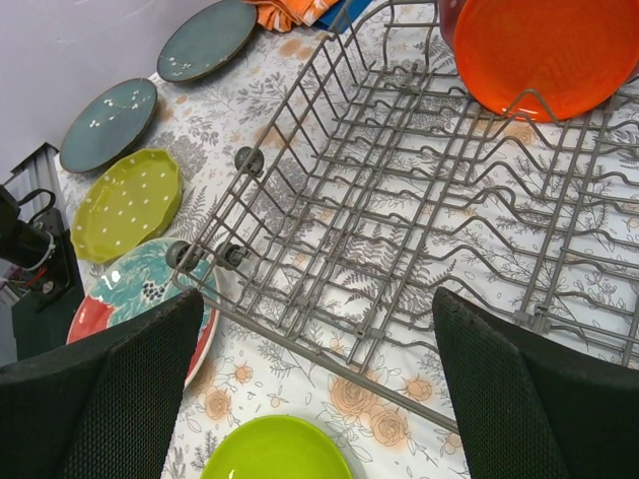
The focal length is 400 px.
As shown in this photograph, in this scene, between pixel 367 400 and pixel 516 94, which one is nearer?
pixel 367 400

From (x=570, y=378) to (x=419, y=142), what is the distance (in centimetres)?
40.6

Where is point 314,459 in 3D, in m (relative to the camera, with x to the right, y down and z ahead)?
(-0.004, 0.181, 0.324)

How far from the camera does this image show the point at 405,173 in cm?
43.0

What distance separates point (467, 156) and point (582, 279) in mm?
163

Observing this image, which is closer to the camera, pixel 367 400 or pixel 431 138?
pixel 367 400

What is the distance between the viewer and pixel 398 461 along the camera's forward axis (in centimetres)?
30.7

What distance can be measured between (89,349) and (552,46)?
41.7cm

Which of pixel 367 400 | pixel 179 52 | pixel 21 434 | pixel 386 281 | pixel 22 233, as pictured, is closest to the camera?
pixel 21 434

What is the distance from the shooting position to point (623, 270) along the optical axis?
0.308 metres

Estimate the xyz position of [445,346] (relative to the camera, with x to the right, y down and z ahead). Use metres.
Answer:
(0.041, 0.035, 0.130)

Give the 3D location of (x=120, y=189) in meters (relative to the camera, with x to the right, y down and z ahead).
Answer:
(-0.310, -0.078, 0.617)

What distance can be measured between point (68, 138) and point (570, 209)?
0.796 meters

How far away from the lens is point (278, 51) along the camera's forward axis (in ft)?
2.121

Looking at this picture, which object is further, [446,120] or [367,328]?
[446,120]

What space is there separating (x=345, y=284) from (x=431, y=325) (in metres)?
0.094

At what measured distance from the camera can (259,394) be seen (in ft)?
1.242

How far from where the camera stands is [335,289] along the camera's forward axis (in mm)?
399

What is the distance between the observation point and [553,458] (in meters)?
0.070

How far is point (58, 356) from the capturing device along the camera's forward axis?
8.3 cm

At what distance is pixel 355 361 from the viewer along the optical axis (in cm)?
34.8

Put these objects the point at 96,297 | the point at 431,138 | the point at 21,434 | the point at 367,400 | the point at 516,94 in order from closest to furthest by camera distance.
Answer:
the point at 21,434
the point at 367,400
the point at 516,94
the point at 431,138
the point at 96,297

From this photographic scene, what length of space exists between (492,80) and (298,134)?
0.243m
